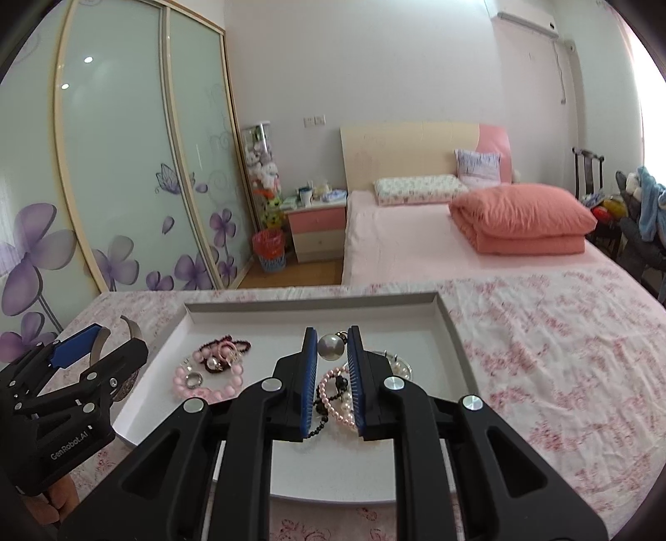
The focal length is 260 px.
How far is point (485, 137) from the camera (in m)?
1.685
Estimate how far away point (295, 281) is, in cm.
185.7
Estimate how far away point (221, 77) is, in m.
1.568
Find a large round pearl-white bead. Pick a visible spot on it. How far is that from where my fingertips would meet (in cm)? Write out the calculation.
Where the fingertips would meet: at (334, 341), depth ≈ 12.9 cm
Large round pearl-white bead: at (332, 346), depth ≈ 11.9 cm
Forward = object depth − fingertip depth = 11.9 − 12.9 = -1.0 cm
Right of the fingertips ≈ -0.1 cm
Down from the fingertips ≈ 0.0 cm
Straight-line distance = √(forward² + right² + down²) = √((-1.0)² + (-0.1)² + 0.0²) = 1.0 cm
